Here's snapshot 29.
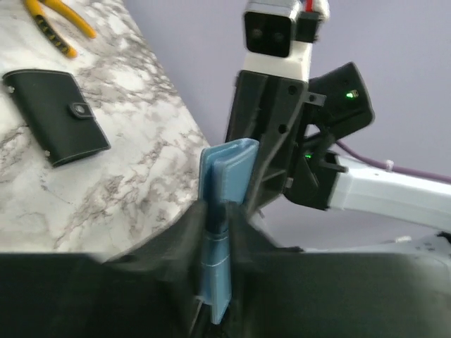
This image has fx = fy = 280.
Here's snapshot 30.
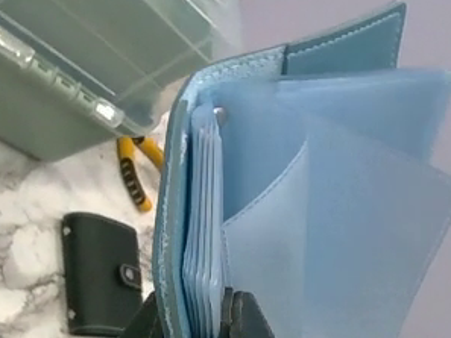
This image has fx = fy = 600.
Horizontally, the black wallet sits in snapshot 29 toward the left.
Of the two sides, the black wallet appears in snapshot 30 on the left.
